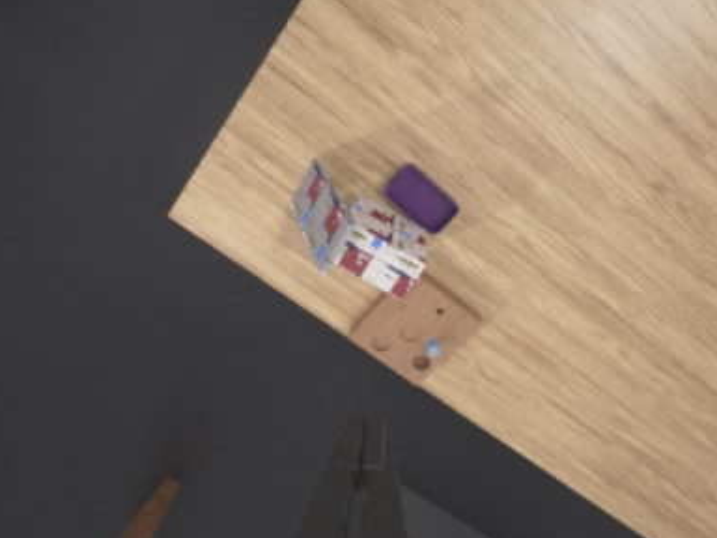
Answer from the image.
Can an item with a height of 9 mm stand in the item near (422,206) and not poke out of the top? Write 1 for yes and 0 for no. 1
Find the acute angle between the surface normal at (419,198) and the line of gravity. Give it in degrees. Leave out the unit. 0
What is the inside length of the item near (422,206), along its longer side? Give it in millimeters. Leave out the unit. 80
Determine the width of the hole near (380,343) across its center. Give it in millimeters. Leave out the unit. 25
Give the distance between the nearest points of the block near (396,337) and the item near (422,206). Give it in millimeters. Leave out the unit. 49
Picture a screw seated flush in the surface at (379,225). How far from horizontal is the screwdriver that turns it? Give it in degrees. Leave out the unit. 0
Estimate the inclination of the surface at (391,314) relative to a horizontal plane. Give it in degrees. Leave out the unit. 1
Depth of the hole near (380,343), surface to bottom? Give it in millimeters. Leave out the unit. 6
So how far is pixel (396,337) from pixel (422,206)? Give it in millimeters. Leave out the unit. 175
